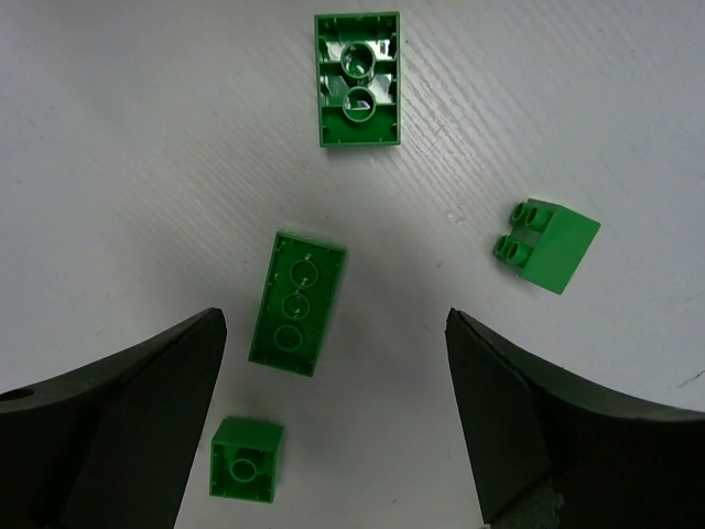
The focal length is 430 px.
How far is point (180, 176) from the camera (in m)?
0.196
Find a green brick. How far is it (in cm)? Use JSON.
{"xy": [544, 248], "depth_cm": 16.8}
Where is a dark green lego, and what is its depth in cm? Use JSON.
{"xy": [304, 265], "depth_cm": 19.7}
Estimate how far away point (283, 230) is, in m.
0.199
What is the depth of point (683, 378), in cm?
21.2
